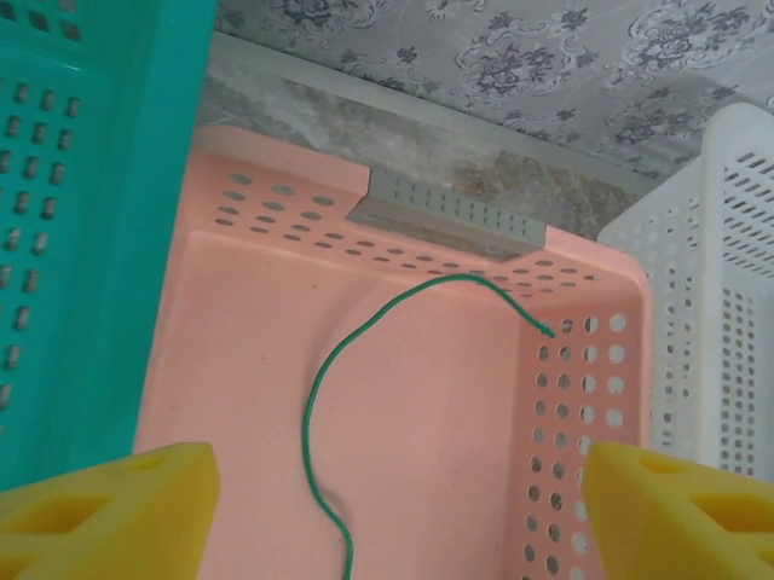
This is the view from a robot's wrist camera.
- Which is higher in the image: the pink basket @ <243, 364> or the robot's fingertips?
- The pink basket @ <243, 364>.
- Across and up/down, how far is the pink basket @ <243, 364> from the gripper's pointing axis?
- Left 70mm / down 51mm.
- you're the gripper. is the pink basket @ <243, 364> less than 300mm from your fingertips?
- Yep.
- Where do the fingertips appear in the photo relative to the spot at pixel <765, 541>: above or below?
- Above.
